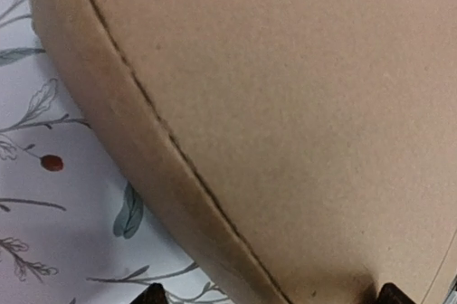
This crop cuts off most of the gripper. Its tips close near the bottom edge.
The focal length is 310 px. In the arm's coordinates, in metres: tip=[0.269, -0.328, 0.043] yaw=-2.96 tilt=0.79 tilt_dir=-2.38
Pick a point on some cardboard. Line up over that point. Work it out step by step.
Cardboard: at (285, 85)
Going straight down, the gripper lands at: (272, 303)
Error right in the image ≈ -0.011 m (as if seen from straight overhead; perspective puts the point's pixel right of the landing spot)
Error up in the image ≈ 0.067 m
Image right, in the arm's axes = (cos(yaw), sin(yaw)) = (cos(-2.96), sin(-2.96)) = (-0.984, -0.181)
Image up, in the arm's axes = (-sin(yaw), cos(yaw)) = (0.181, -0.984)
Move = error right × image right + error up × image up = -0.011 × (-0.984, -0.181) + 0.067 × (0.181, -0.984) = (0.023, -0.064) m
Goal = tip + move = (0.269, -0.328) + (0.023, -0.064) = (0.292, -0.392) m
Length of the move = √(0.023² + (-0.064)²) = 0.068 m
Lined up already (within 0.02 m)? 0.068 ≥ 0.02, so no
